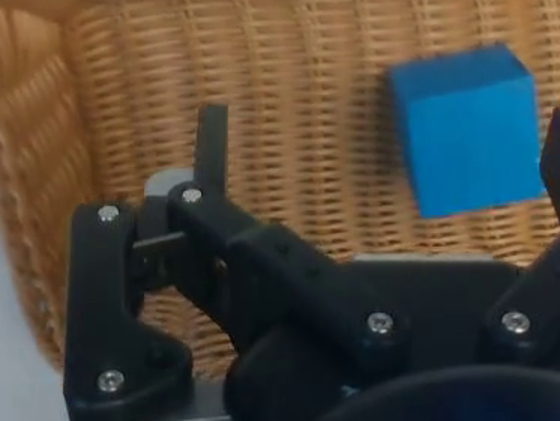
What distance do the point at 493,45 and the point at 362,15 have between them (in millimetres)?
57

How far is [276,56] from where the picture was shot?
1.288 ft

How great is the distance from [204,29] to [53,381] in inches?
8.10

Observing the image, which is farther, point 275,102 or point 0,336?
point 0,336

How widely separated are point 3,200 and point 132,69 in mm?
80

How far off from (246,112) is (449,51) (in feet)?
0.296

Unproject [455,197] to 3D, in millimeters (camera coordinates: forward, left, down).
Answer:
(368, -71, -5)

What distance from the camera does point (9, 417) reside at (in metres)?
0.484

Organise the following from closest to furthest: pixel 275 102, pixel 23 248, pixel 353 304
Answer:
pixel 353 304, pixel 23 248, pixel 275 102

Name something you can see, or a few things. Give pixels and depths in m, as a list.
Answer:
- woven basket [23,74]: 0.360 m
- blue cube [466,128]: 0.354 m

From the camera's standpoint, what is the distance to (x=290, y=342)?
0.144 meters

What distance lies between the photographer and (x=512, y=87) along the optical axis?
0.349 meters

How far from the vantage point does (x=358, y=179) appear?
41.6 centimetres

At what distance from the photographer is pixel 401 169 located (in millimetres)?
415

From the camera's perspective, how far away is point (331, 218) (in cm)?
42.5

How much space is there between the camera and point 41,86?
37.2 centimetres

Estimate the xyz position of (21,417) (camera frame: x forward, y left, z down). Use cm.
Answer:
(48.4, 13.8, 11.0)
